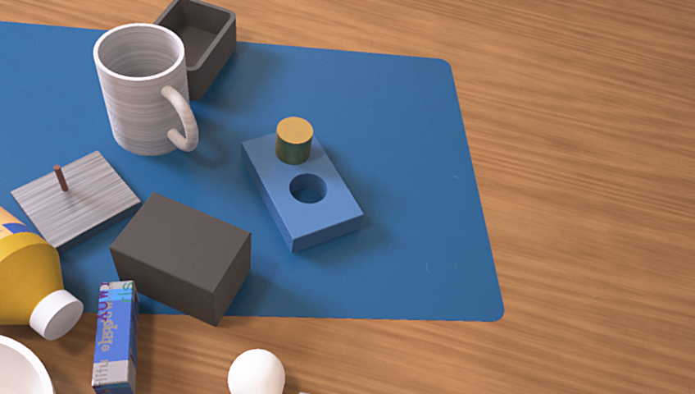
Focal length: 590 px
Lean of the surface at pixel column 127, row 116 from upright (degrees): 0
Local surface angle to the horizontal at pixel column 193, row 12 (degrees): 90
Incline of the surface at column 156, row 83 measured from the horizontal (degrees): 90
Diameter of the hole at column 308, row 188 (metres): 0.03
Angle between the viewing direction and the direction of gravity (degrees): 38
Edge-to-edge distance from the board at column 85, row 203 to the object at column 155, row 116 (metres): 0.02
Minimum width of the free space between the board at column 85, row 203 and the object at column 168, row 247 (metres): 0.03
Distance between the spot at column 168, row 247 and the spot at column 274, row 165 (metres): 0.13
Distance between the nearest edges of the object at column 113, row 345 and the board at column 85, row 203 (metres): 0.06
